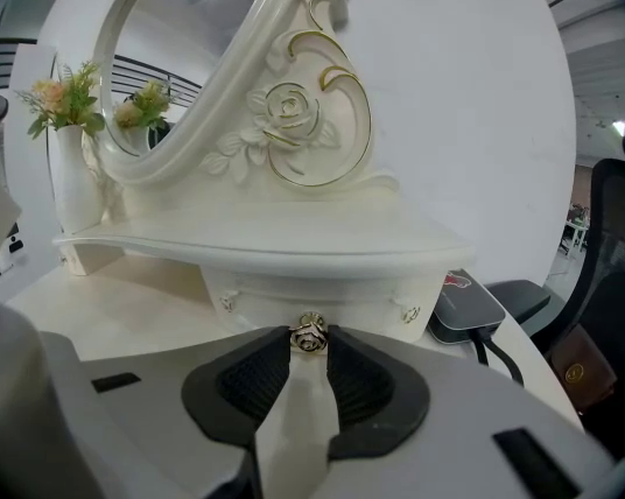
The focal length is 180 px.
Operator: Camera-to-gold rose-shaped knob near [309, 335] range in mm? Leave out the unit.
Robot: 105
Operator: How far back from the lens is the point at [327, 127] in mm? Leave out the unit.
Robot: 158
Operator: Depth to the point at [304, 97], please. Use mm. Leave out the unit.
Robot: 137
